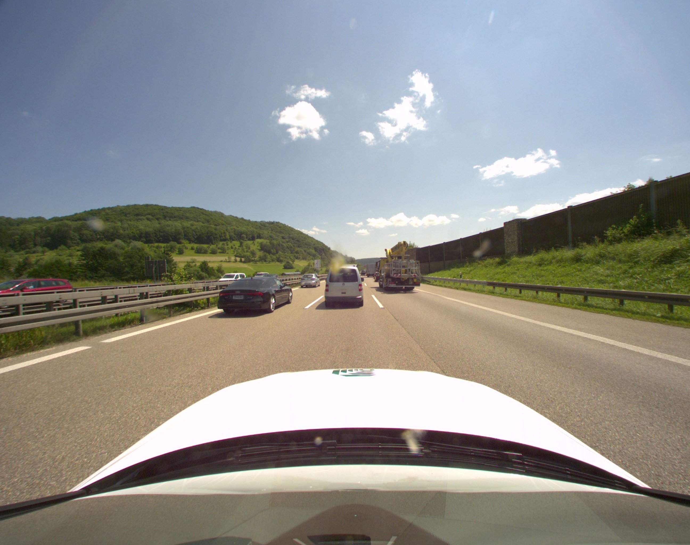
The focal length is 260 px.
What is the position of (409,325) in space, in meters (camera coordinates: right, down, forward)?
(1.68, 1.52, 7.32)

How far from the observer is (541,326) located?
6819 mm

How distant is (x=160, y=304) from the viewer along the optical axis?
9.30 m

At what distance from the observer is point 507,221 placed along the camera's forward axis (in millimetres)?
25025

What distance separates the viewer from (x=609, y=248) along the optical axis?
1391 centimetres

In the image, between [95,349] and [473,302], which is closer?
[95,349]

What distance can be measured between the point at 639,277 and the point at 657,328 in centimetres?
723

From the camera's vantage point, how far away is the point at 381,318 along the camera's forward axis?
849 cm

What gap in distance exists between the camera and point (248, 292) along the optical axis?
8799 millimetres

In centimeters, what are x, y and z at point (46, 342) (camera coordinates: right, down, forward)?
(-736, 172, 627)

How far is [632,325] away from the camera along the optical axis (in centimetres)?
677

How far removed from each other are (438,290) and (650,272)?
10583mm

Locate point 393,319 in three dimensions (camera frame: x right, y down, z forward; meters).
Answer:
(1.39, 1.52, 8.17)

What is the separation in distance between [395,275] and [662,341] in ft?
44.3

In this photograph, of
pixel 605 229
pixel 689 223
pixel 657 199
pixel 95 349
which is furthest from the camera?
pixel 605 229

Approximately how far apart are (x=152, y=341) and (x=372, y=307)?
7.71 meters

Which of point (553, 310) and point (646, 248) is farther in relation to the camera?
point (646, 248)

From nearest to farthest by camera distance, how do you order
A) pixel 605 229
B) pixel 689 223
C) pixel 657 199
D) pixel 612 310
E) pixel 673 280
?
pixel 612 310 < pixel 673 280 < pixel 689 223 < pixel 657 199 < pixel 605 229

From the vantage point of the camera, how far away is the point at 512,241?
24.5 meters

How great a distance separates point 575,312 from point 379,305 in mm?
7002

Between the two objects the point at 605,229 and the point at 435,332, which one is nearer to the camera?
the point at 435,332

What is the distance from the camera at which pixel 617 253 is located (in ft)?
43.9

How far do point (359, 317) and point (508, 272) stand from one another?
58.1 ft
